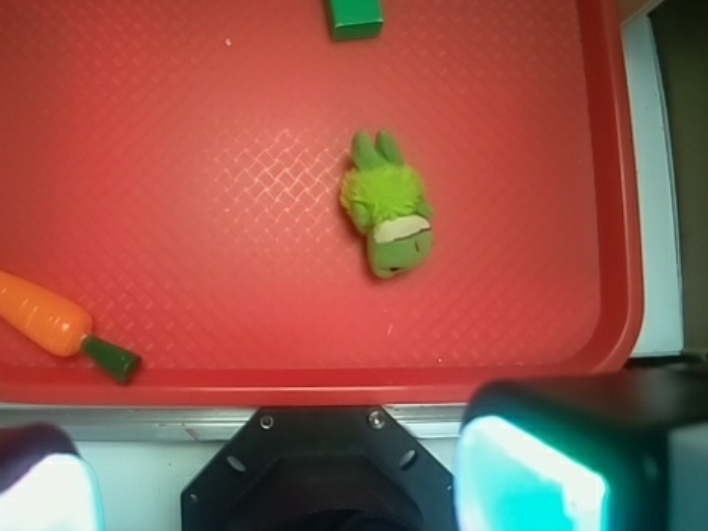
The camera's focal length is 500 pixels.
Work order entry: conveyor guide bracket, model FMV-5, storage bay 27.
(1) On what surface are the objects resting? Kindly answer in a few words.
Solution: A red textured tray.
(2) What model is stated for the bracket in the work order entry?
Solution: The stated model is FMV-5.
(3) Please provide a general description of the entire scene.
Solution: The photograph looks down on a red tray with a textured surface, which holds an orange toy carrot with a green top, a small green figure with a fuzzy body, and part of a green block at the upper edge. Dark parts of a gripper, two of them with brightly glowing areas, are visible along the bottom of the view. A pale surface and a darker area can be seen beyond the right side of the tray.
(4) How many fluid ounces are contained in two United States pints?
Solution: Two United States pints contain 32 United States fluid ounces.
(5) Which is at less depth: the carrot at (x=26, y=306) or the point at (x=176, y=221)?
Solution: The carrot at (x=26, y=306).
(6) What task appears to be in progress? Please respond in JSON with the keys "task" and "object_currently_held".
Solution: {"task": "preparing to pick up or sort small objects on a tray", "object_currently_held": null}
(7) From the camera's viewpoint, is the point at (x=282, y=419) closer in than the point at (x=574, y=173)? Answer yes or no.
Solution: Yes.
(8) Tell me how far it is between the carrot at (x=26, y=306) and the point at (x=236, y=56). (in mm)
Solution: 182 millimeters.
